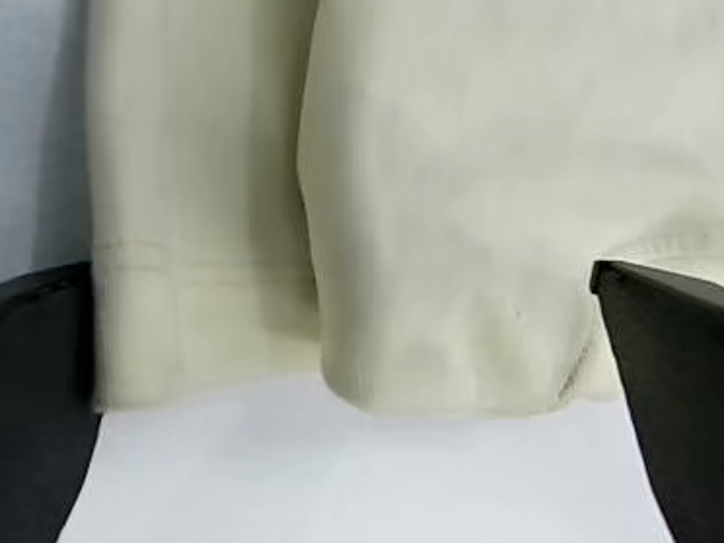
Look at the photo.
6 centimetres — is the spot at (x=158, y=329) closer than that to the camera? No
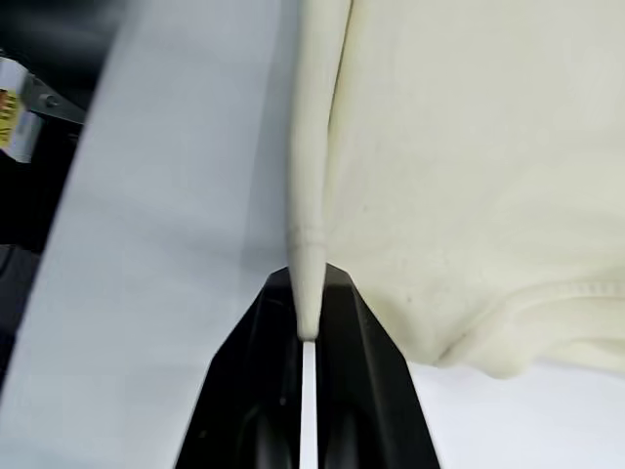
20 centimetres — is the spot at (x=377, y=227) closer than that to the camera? Yes
